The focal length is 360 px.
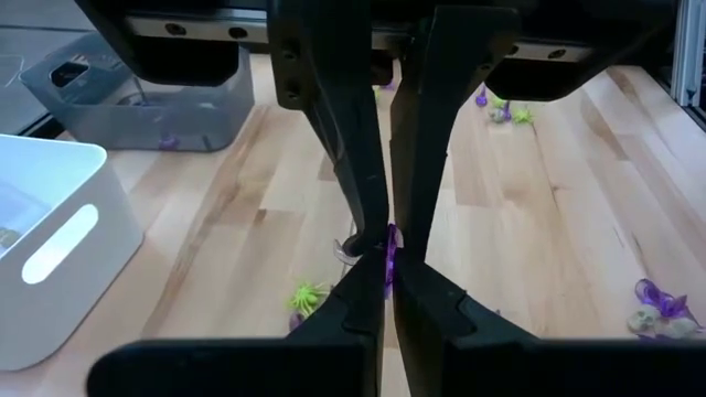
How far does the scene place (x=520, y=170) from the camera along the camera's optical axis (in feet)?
1.134

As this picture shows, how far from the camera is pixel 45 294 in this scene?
214 millimetres

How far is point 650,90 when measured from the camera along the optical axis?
0.445m

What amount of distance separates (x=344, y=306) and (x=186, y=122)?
344 millimetres

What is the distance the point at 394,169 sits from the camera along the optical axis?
13.5cm

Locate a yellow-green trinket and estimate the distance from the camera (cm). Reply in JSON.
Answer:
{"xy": [307, 297], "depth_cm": 25.4}

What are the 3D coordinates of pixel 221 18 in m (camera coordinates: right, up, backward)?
(-0.045, 0.061, -0.117)

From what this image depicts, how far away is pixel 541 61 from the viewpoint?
16.0 cm

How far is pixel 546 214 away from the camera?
305mm

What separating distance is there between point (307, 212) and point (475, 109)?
24.7cm

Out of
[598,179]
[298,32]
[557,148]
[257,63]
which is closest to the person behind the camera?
[298,32]

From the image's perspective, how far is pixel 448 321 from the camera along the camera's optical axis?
0.064 metres

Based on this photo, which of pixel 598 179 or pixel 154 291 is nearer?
pixel 154 291

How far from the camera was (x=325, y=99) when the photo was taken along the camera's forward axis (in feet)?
0.356

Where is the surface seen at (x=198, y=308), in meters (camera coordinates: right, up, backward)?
(-0.112, -0.075, -0.251)

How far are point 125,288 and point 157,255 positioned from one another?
3.3 centimetres

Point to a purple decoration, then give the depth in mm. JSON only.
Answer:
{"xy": [391, 253], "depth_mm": 102}

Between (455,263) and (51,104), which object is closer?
(455,263)

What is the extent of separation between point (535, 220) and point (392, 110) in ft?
0.696
